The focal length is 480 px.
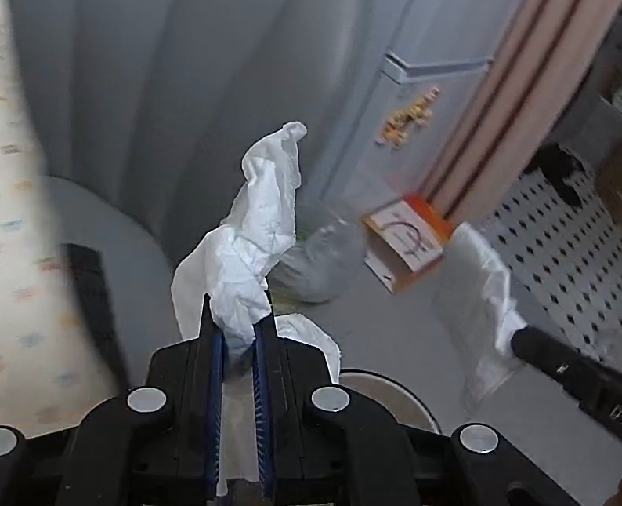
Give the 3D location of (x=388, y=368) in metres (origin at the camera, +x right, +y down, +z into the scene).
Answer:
(0.196, 0.286, 1.166)

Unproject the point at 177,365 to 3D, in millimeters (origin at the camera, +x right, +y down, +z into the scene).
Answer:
(-25, 22, 90)

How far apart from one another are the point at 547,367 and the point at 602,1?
3.613 ft

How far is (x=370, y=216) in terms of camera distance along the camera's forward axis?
133.2cm

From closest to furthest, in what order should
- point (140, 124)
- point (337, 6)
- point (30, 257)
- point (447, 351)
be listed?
point (30, 257), point (337, 6), point (140, 124), point (447, 351)

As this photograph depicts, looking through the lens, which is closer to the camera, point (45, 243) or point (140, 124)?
point (45, 243)

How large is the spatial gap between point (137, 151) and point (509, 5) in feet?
3.199

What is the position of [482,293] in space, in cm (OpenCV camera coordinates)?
(10.8, 2.7, 29.0)

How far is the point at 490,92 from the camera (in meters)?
1.221

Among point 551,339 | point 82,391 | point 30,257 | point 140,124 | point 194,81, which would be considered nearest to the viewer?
point 82,391

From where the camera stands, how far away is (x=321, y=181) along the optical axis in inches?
46.30

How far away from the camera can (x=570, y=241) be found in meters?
1.890

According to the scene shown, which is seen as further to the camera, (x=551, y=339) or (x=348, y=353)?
(x=348, y=353)

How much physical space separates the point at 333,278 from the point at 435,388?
16.41 inches

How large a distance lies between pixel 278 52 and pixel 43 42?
317 millimetres

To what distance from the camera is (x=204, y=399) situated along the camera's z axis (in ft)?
0.262

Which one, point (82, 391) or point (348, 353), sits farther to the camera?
point (348, 353)

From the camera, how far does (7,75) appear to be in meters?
0.289

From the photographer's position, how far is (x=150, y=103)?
1.740ft

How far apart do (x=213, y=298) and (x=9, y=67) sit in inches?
12.67

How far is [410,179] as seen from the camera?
1.373 metres

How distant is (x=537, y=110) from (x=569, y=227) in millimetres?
1042

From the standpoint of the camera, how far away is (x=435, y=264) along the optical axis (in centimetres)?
143.5
